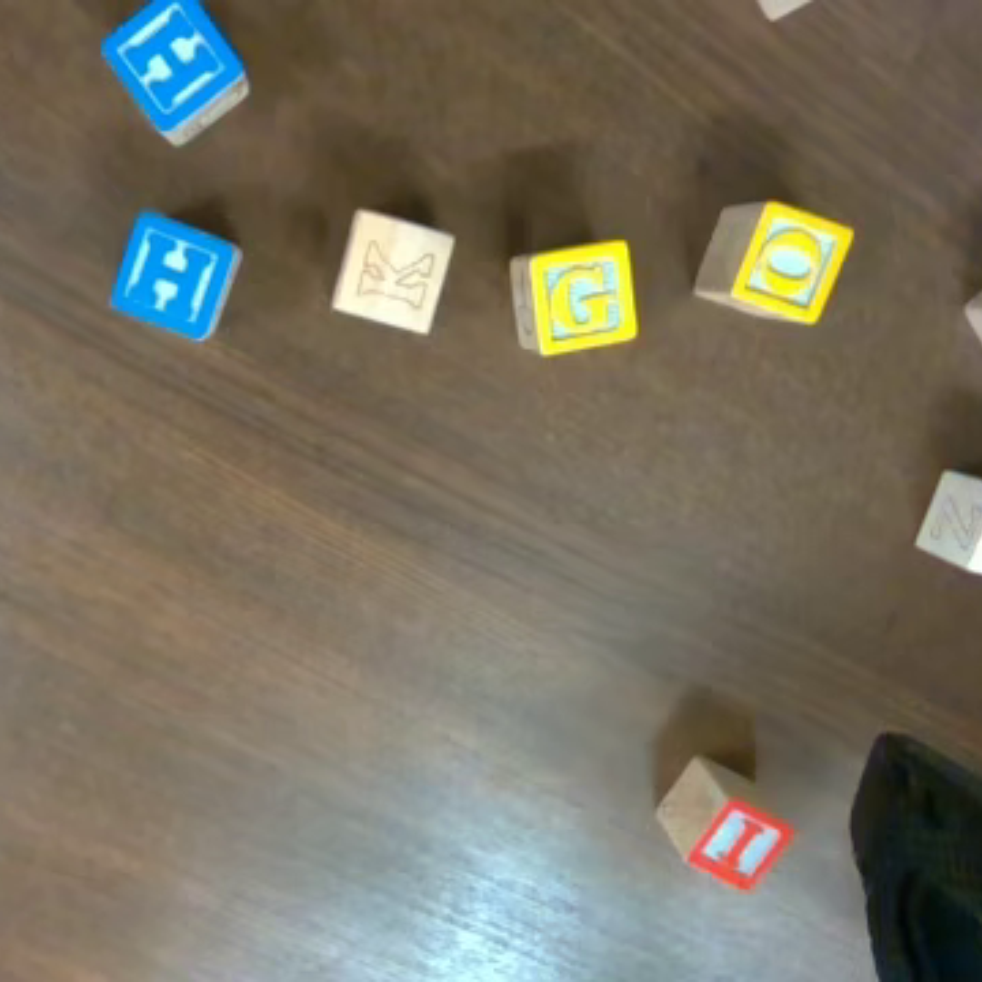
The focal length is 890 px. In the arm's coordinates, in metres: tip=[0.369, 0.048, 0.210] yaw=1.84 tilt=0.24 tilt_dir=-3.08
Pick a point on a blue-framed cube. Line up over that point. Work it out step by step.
Blue-framed cube: at (178, 268)
Spot straight below the gripper: (331, 453)
Offset right in the picture ≈ -0.046 m
Offset up in the picture ≈ 0.062 m
Picture right, in the arm's axes = (cos(yaw), sin(yaw)) = (cos(1.84), sin(1.84)) = (-0.266, 0.964)
Picture up, in the arm's axes = (-sin(yaw), cos(yaw)) = (-0.964, -0.266)
Move = offset right * picture right + offset up * picture up = -0.046 * (-0.266, 0.964) + 0.062 * (-0.964, -0.266) = (-0.048, -0.061) m
Target = tip + move = (0.369, 0.048) + (-0.048, -0.061) = (0.321, -0.013) m
Distance to move = sqrt((-0.048)^2 + (-0.061)^2) = 0.078 m
Lined up before moving (within 0.02 m)? 0.078 >= 0.02, so no
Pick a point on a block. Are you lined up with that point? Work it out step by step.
Block: at (396, 255)
Spot straight below the gripper: (331, 453)
Offset right in the picture ≈ 0.019 m
Offset up in the picture ≈ 0.065 m
Picture right, in the arm's axes = (cos(yaw), sin(yaw)) = (cos(1.84), sin(1.84)) = (-0.266, 0.964)
Picture up, in the arm's axes = (-sin(yaw), cos(yaw)) = (-0.964, -0.266)
Move = offset right * picture right + offset up * picture up = 0.019 * (-0.266, 0.964) + 0.065 * (-0.964, -0.266) = (-0.068, 0.001) m
Target = tip + move = (0.369, 0.048) + (-0.068, 0.001) = (0.301, 0.049) m
Distance to move = sqrt((-0.068)^2 + 0.001^2) = 0.068 m
Lined up (within 0.02 m)? 0.068 >= 0.02, so no
